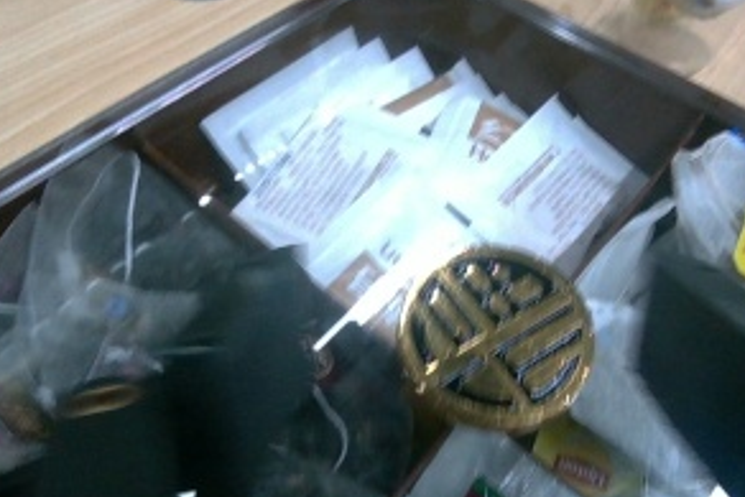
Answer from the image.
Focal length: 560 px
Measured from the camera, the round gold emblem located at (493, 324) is 93 mm away.
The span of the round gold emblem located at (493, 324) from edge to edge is 31 mm.
